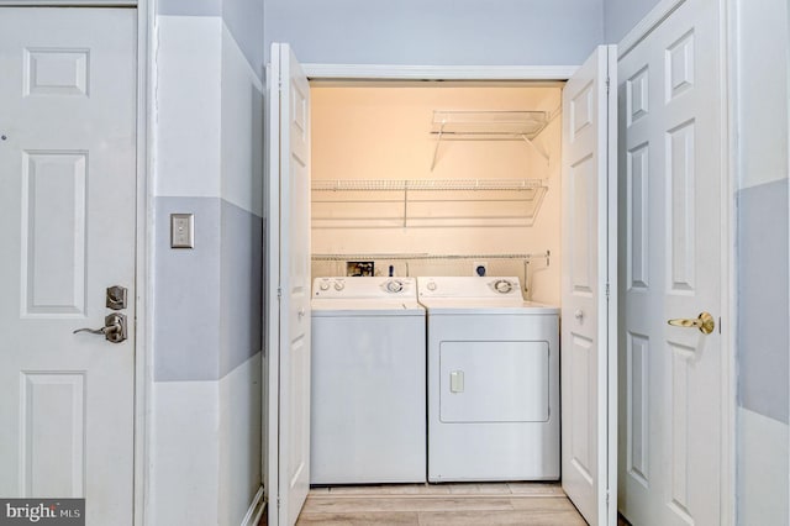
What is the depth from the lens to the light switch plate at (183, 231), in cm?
147.9
